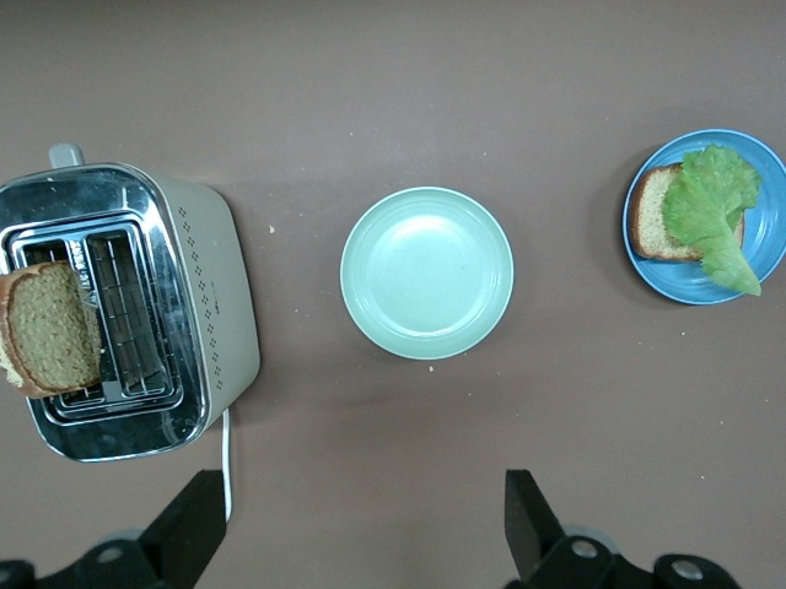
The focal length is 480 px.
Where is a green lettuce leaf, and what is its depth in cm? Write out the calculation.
Pixel: (716, 184)
Edges: (710, 145), (712, 279)
Apparent size = √((712 − 710)² + (279 − 145)²) = 134 px
True size ≈ 14.5 cm
Distance from the camera = focal length × true size / apparent size = 480 × 14.5 / 134 = 51.9 cm
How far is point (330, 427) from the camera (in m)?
0.59
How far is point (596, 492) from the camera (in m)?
0.60
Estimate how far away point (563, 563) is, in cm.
9.9
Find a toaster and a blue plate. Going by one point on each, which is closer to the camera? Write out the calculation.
Toaster: at (149, 239), depth ≈ 38.3 cm
Blue plate: at (426, 260), depth ≈ 56.1 cm
Depths: 38.3 < 56.1
Answer: toaster
